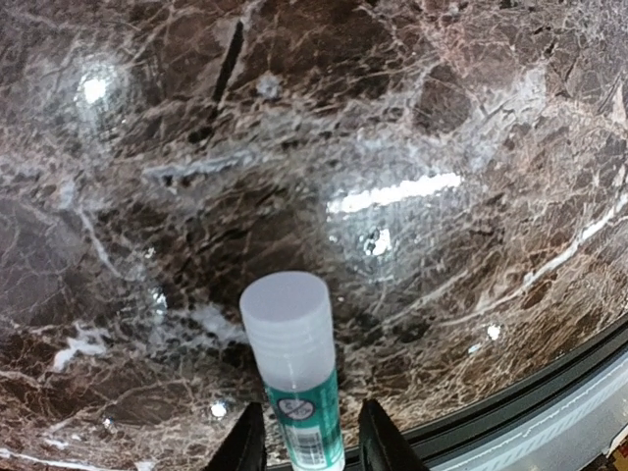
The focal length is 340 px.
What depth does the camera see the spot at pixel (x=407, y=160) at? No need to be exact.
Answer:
About 8cm.
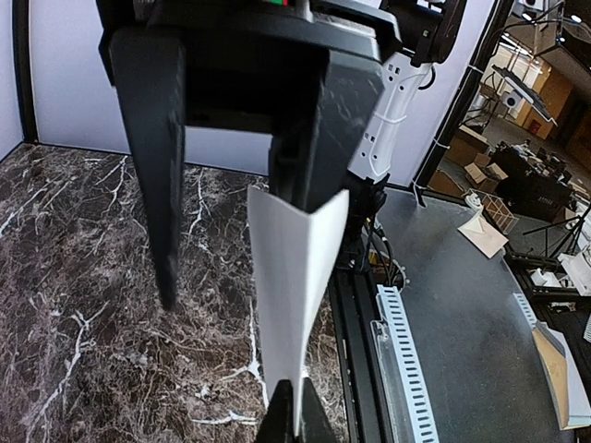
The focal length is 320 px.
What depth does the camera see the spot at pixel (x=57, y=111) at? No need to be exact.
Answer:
About 60cm.
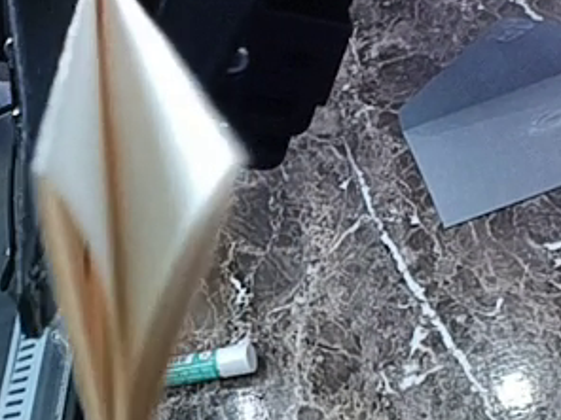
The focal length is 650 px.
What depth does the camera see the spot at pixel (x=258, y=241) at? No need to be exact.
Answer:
About 50cm.
